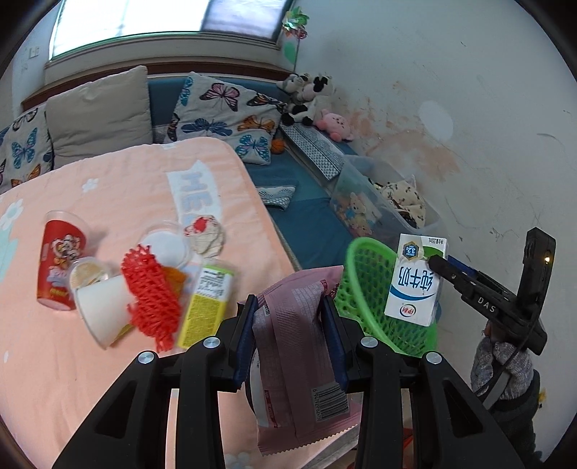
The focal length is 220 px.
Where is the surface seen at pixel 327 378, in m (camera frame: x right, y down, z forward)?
(0.021, 0.073, 0.105)

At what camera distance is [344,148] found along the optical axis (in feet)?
3.527

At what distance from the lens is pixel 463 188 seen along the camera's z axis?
2.238ft

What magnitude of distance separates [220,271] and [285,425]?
0.182 m

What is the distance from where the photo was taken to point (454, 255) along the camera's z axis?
30.44 inches

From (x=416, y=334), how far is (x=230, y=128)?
1151 mm

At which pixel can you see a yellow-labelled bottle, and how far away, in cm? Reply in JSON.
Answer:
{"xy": [206, 302], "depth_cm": 21.3}

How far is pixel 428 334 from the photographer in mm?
361

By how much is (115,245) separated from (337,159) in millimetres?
966

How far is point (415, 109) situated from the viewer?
2.473 ft

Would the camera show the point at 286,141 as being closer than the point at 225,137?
No

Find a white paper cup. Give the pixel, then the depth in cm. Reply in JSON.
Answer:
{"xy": [105, 310], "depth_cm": 15.7}

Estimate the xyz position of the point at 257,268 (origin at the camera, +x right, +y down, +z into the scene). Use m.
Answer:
(-0.045, 0.034, 0.321)

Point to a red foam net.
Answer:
(152, 295)

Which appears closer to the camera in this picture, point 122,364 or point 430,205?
point 122,364

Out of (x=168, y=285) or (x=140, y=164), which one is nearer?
(x=168, y=285)

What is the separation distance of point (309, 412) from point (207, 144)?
572 millimetres

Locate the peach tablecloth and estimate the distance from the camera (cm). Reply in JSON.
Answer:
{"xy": [108, 180], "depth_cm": 33.0}

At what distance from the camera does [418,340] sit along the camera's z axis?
37.4 cm

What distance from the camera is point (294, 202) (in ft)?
3.086

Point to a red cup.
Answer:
(59, 260)

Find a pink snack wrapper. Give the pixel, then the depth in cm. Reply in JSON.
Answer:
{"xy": [299, 361], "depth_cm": 10.6}

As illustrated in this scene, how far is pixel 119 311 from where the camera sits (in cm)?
16.7
